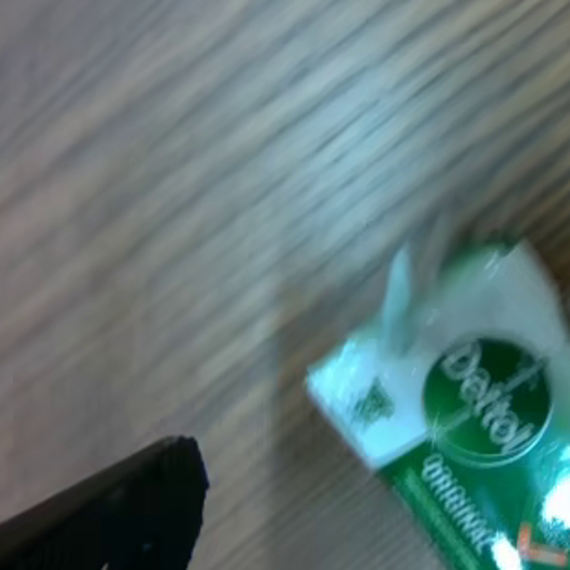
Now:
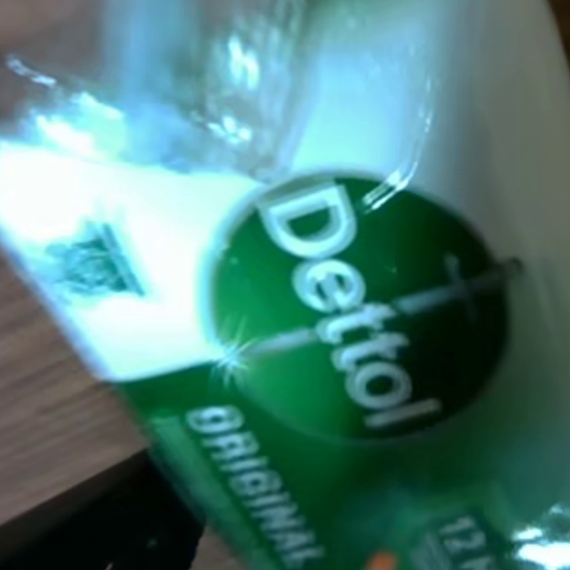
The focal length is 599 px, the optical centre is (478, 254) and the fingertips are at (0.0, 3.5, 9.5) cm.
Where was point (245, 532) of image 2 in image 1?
[454, 537]
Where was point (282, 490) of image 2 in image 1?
[470, 502]
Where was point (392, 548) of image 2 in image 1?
[527, 523]
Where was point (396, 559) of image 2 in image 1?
[531, 530]
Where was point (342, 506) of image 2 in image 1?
[499, 502]
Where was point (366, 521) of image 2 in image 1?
[512, 509]
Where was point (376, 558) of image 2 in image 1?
[520, 531]
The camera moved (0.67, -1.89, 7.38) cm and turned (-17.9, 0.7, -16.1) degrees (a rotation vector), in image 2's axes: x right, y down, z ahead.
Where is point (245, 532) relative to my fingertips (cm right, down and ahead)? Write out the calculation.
In image 1: (454, 537)
Lens distortion: small
Without the rotation = (454, 537) rotated by (17.9, -0.7, 16.1) degrees = (403, 317)
Shift in y = 317 - 532 = -215 px
Pixels from centre = 317 - 254 = 63 px
Depth = (focal length * move down - pixels from centre * move ahead) / shift = (599 * (-1.89) - 63 * 7.38) / (-215) = (-1132.11 - 464.94) / (-215) = -1597.05 / (-215) = 7.4 cm
Right of the camera = (x - centre x) * depth / focal length = (245 - 478) * 7.4 / 599 = -2.9 cm
Down from the camera = (y - centre y) * depth / focal length = (532 - 254) * 7.4 / 599 = 3.4 cm
From the fingertips = (right, down, depth) - fingertips = (-2.9, 3.4, 7.4) - (0.0, 3.5, 9.5) = (-2.9, -0.1, -2.1) cm
Is that point where the fingertips would close? maybe
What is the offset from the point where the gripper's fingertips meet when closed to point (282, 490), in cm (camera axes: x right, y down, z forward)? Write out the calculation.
In image 1: (470, 502)
Lens distortion: small
Without the rotation = (470, 502) rotated by (17.9, -0.7, 16.1) degrees = (425, 293)
Shift in y = 293 - 490 = -197 px
Pixels from centre = 293 - 254 = 39 px
Depth = (focal length * move down - pixels from centre * move ahead) / shift = (599 * (-1.89) - 39 * 7.38) / (-197) = (-1132.11 - 287.82) / (-197) = -1419.93 / (-197) = 7.2 cm
Right of the camera = (x - centre x) * depth / focal length = (282 - 478) * 7.2 / 599 = -2.4 cm
Down from the camera = (y - centre y) * depth / focal length = (490 - 254) * 7.2 / 599 = 2.8 cm
From the fingertips = (right, down, depth) - fingertips = (-2.4, 2.8, 7.2) - (0.0, 3.5, 9.5) = (-2.4, -0.7, -2.3) cm
Is that point where the fingertips would close? maybe
